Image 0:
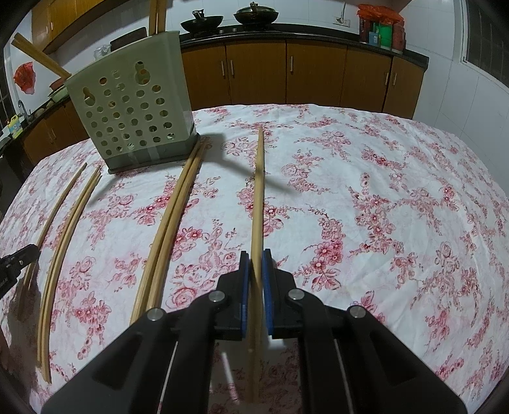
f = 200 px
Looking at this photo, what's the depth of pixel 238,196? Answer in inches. 6.9 inches
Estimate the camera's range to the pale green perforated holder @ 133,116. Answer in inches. 6.6 inches
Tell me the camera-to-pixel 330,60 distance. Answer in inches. 39.2 inches
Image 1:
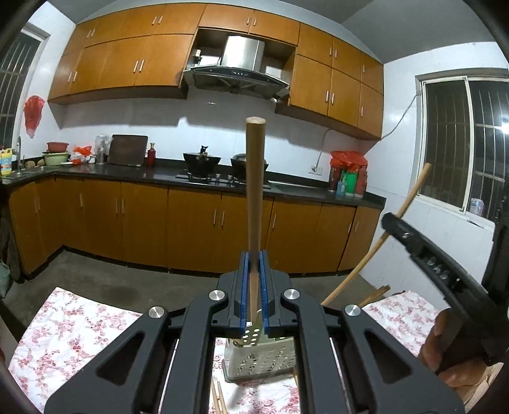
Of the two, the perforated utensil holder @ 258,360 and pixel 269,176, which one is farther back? Pixel 269,176
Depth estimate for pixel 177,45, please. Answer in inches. 45.0 inches
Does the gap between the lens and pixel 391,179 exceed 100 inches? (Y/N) N
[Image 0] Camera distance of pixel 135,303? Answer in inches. 4.3 inches
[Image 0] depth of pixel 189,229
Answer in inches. 6.1 inches
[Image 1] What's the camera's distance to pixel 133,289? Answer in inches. 44.9 inches
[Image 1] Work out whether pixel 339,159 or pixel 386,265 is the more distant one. Pixel 339,159
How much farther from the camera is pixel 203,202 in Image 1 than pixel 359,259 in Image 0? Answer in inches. 48.3 inches
